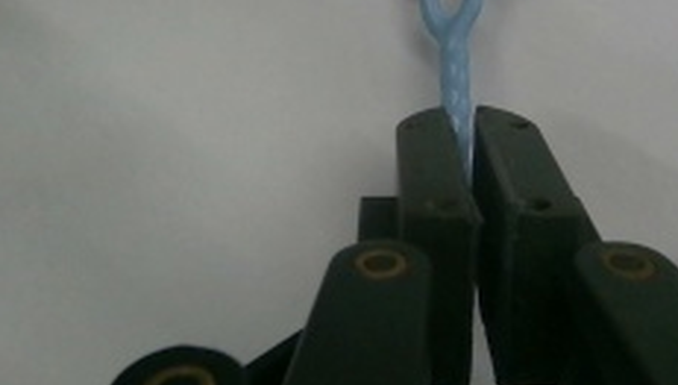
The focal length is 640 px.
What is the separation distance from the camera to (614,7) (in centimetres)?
12.6

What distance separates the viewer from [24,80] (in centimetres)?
14.0

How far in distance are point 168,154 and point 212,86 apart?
1.6 cm

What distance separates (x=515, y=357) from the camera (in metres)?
0.076

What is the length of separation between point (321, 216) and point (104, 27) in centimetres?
6.4

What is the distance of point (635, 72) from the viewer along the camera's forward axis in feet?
0.402

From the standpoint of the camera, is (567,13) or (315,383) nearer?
(315,383)

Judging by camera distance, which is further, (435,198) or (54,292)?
(54,292)

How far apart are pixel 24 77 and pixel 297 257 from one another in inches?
2.81

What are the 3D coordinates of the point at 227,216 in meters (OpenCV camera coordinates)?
(-0.021, 0.004, 0.127)

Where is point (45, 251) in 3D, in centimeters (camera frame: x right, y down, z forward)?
(-5.6, 1.1, 13.1)

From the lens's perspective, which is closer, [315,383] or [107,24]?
[315,383]

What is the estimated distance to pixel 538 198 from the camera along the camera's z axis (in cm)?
7.4

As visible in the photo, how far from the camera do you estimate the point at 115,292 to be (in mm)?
127

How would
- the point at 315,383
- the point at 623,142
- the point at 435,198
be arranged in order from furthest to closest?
the point at 623,142 > the point at 435,198 > the point at 315,383

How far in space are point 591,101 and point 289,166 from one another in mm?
62

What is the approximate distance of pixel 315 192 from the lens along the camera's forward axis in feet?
0.414

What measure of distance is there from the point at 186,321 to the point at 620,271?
0.082 metres

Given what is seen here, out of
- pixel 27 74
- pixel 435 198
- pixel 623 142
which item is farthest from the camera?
pixel 27 74

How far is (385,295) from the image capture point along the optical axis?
65 millimetres

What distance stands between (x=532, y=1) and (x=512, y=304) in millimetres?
79

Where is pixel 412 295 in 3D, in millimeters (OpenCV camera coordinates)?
(7, 10, 65)

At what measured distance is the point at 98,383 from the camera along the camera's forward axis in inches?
4.85
